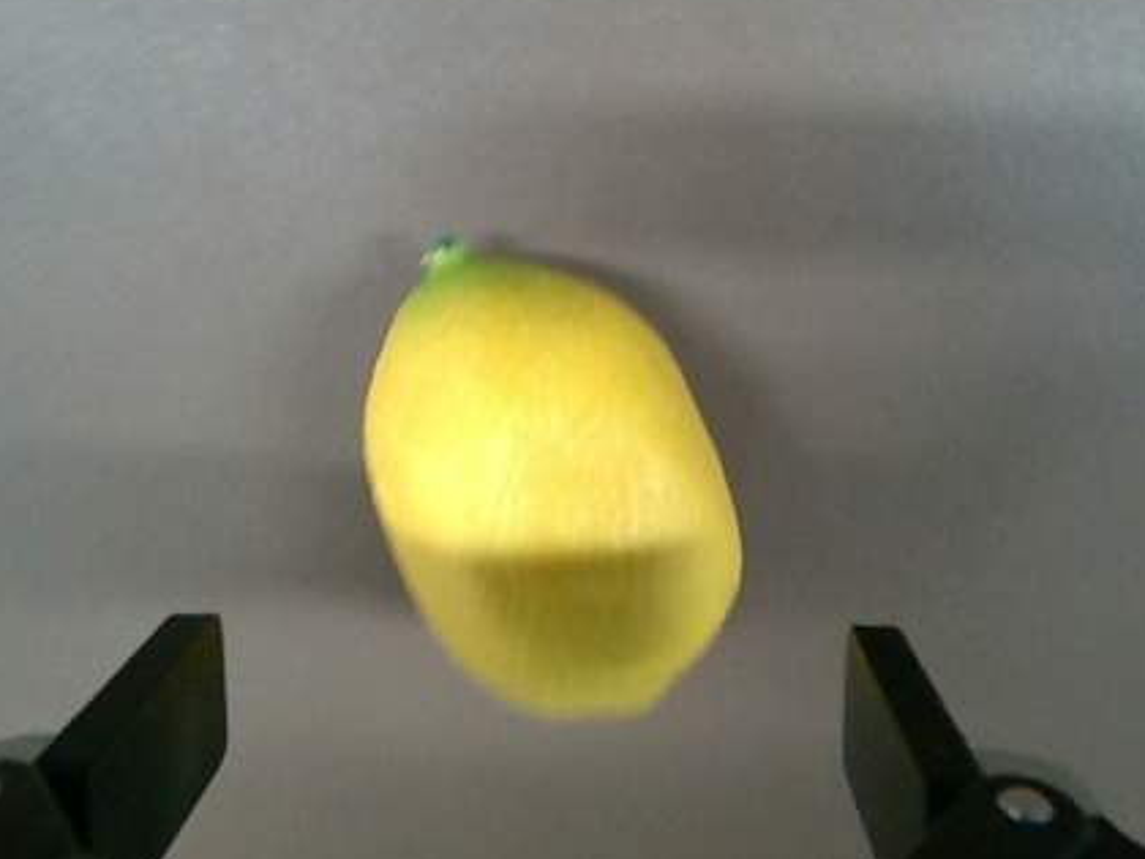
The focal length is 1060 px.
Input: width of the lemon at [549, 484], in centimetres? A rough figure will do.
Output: 6
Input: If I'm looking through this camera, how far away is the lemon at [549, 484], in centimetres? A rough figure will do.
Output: 18
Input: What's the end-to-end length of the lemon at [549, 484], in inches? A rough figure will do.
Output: 4
